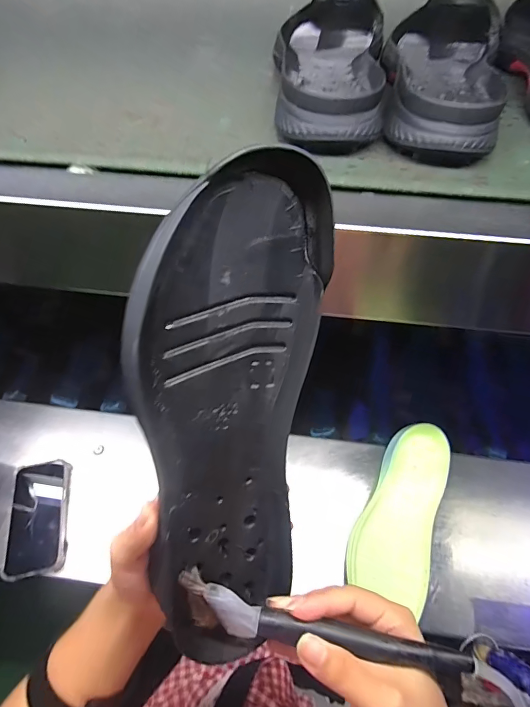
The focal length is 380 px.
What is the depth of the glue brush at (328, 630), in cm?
23.1
